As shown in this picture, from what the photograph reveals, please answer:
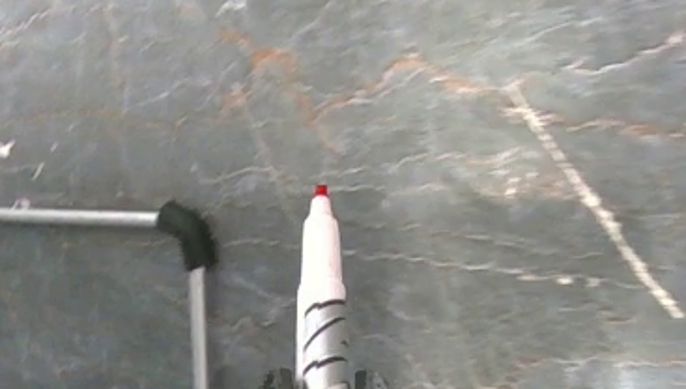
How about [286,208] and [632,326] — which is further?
[286,208]

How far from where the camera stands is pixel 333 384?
126 millimetres

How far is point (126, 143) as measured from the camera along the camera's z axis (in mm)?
282

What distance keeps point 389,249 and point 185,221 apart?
0.238 ft

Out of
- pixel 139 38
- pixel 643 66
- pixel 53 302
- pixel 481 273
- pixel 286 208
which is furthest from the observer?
pixel 53 302

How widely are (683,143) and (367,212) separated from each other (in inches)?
3.33

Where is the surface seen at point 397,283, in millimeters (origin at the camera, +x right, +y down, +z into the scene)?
(15, 25, 224)

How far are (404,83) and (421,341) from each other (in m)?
0.07

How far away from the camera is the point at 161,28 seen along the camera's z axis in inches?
10.59

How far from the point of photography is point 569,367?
0.20 metres

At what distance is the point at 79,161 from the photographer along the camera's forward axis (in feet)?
0.97

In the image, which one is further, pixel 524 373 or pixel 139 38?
pixel 139 38

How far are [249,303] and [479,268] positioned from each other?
3.15 inches

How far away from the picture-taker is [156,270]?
0.909ft

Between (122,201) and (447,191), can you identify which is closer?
(447,191)

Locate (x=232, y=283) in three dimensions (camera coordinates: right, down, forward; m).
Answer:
(-0.035, 0.029, 0.258)

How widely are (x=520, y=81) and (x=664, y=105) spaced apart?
0.04 meters

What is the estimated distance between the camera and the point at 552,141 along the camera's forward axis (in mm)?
199

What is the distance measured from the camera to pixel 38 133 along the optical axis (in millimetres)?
309

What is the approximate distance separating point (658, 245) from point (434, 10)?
82 millimetres

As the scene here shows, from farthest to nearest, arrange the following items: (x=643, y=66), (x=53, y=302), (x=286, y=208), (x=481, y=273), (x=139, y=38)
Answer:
(x=53, y=302) → (x=139, y=38) → (x=286, y=208) → (x=481, y=273) → (x=643, y=66)

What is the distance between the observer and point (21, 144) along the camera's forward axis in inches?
12.36

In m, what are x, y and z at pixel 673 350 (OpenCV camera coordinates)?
(0.077, 0.036, 0.184)
